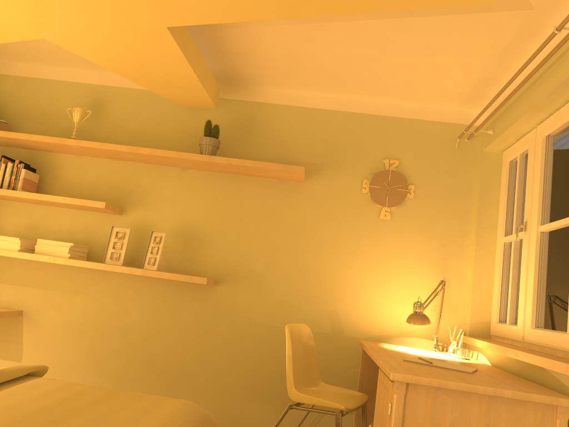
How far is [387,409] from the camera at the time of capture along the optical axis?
190cm

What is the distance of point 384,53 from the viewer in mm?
2876

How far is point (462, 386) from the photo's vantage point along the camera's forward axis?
5.94 ft

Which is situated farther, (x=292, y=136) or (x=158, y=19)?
(x=292, y=136)

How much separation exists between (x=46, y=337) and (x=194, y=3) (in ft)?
8.31

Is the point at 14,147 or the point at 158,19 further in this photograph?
the point at 14,147

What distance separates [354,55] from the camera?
295cm

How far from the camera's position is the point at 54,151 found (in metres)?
3.63

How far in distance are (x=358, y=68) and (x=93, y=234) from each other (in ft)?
7.12

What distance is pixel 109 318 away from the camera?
344 cm

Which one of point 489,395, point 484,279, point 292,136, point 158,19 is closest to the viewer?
point 489,395

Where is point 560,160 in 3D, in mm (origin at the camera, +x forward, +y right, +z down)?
(2571, 1439, -277)

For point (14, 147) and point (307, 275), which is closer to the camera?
point (307, 275)

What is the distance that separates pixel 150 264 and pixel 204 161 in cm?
77

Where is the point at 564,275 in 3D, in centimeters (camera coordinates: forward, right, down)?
(237, 135, 30)

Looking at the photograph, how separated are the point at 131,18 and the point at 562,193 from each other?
7.60ft

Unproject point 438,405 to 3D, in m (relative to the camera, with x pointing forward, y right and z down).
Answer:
(1.85, 0.58, 0.72)

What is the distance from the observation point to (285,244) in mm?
3446

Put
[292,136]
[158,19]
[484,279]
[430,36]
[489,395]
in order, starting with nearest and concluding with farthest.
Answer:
[489,395] < [158,19] < [430,36] < [484,279] < [292,136]

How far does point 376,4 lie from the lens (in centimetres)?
201

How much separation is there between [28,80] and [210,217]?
70.7 inches

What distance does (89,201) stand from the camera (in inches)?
129

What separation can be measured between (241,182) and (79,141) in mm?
1133
